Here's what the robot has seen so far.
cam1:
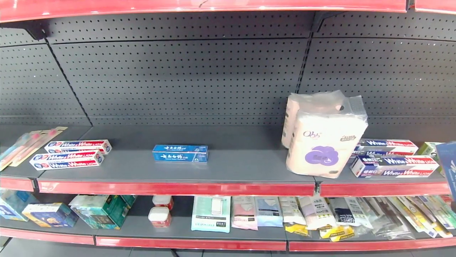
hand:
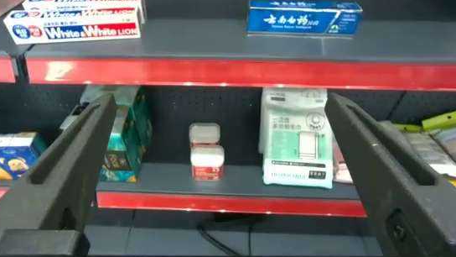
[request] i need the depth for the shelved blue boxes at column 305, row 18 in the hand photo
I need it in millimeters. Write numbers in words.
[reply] four hundred fifty-one millimetres
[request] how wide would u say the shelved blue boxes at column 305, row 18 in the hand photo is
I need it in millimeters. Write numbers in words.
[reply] fifty-four millimetres
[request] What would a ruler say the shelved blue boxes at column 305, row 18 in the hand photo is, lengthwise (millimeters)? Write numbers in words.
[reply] one hundred eighty millimetres
